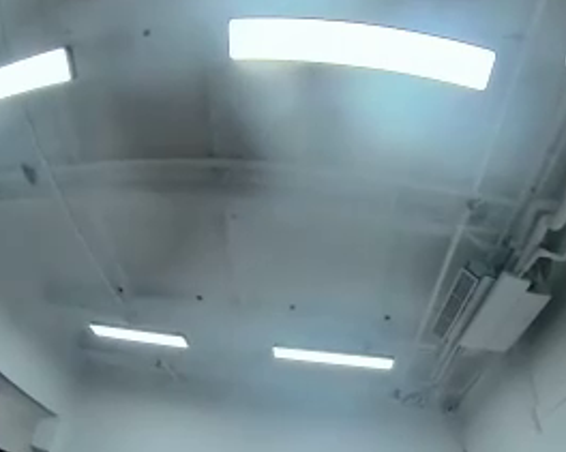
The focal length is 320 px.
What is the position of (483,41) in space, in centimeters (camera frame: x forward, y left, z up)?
(186.8, -117.7, 132.7)

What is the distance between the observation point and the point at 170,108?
275.1cm

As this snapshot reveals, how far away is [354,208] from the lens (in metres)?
2.608

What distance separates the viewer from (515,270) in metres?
1.950

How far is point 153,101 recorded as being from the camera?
275.2cm

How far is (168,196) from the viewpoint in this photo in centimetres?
295.6

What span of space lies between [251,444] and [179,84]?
404.8 centimetres

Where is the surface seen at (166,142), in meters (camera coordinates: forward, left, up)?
(2.931, 0.982, 0.711)

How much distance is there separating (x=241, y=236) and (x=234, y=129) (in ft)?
3.265

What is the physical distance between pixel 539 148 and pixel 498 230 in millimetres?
738

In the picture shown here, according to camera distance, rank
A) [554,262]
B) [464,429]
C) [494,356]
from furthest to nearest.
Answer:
[464,429] → [494,356] → [554,262]

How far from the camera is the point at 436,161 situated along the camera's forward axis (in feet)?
7.822

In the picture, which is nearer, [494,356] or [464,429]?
[494,356]

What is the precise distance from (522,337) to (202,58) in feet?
12.240

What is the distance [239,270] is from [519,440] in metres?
3.384

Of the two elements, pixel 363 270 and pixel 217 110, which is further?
pixel 363 270

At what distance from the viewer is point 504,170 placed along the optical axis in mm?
2238

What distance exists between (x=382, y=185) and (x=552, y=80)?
4.896ft

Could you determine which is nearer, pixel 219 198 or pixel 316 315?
pixel 219 198

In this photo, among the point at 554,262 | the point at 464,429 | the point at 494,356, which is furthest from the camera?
the point at 464,429

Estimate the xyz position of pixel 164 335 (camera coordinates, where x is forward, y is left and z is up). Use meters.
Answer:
(3.412, 1.298, -1.068)

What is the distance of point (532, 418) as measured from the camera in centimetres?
191.5

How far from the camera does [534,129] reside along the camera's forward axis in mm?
1991
